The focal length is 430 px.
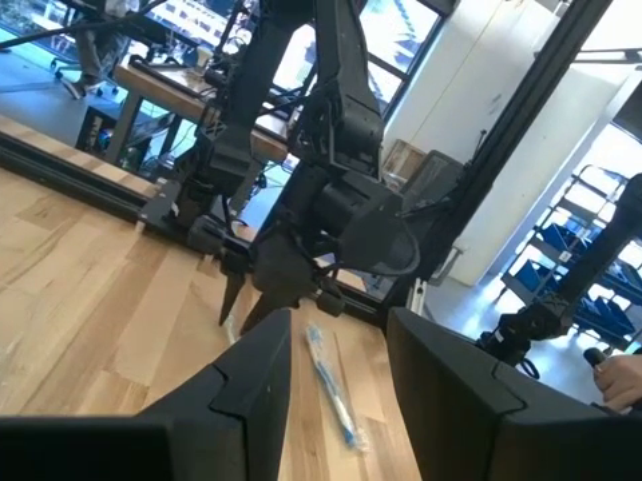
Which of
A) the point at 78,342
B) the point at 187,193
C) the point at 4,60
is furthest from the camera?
the point at 4,60

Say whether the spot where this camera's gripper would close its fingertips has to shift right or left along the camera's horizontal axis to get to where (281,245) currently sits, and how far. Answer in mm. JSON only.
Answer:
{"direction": "left", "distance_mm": 44}

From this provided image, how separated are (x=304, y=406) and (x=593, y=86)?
460.5 centimetres

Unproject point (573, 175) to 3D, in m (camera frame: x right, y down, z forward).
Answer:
(2.558, -0.659, 4.480)

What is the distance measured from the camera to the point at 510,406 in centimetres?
6.0

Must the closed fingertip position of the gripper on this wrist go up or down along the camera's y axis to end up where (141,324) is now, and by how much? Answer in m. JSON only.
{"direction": "down", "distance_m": 0.066}

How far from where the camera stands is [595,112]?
4.067 m

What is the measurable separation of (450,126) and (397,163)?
624 mm

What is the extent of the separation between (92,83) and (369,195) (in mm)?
3991

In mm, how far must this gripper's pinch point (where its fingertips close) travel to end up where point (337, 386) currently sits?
433

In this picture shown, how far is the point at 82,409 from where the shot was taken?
32.3 cm

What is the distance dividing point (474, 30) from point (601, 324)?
3420mm

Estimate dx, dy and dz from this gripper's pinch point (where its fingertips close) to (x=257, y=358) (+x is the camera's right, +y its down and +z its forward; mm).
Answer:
(-17, 0, -35)

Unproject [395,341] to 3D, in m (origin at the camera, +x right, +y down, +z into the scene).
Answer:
(0.017, 0.023, 0.100)

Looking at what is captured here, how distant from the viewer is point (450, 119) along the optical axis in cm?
432.3

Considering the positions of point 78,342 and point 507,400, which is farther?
point 78,342

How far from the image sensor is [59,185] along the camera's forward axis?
593mm

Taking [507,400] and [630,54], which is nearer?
[507,400]

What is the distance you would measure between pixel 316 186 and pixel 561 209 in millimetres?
4816

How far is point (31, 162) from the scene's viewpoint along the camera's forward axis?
59.5cm

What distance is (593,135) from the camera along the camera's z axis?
4148 mm

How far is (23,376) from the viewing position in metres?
0.321

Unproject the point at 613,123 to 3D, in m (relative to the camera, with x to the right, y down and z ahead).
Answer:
(2.899, -1.162, 4.386)

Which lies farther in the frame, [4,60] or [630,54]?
[4,60]

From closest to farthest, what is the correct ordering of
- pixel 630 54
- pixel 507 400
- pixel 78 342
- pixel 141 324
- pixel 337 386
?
1. pixel 507 400
2. pixel 78 342
3. pixel 141 324
4. pixel 337 386
5. pixel 630 54

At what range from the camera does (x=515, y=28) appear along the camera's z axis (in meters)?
4.052

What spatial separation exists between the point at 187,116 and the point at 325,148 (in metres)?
1.488
